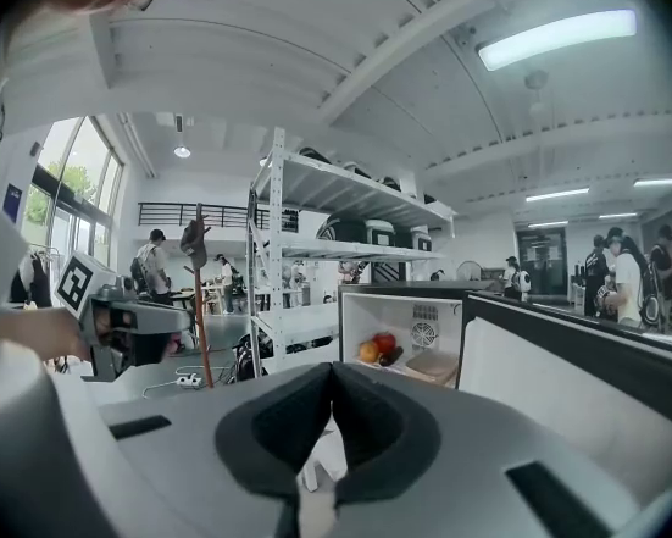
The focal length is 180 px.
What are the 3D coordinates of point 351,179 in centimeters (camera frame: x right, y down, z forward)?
(9.4, -52.2, 102.0)

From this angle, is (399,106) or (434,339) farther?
(399,106)

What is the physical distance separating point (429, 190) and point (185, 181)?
6.839 meters

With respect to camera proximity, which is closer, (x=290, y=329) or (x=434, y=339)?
(x=434, y=339)

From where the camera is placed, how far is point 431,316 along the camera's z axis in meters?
0.564

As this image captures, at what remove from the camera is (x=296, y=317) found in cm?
107.4

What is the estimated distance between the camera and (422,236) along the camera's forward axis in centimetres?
185.0

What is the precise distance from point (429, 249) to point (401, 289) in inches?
68.26

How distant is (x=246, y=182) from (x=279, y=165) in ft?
20.472

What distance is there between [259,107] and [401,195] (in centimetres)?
145.4

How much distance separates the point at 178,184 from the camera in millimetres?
4505

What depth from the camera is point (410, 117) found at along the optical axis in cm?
159.3

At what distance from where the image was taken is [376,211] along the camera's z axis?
1667 millimetres

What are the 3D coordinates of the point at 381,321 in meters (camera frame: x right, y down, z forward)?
(0.180, 0.208, 0.704)

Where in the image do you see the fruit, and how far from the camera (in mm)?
[371,349], 568 mm

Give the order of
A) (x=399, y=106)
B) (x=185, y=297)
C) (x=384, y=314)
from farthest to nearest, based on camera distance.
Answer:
(x=185, y=297)
(x=399, y=106)
(x=384, y=314)

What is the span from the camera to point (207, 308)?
3.997m

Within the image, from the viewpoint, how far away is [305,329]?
0.812 meters
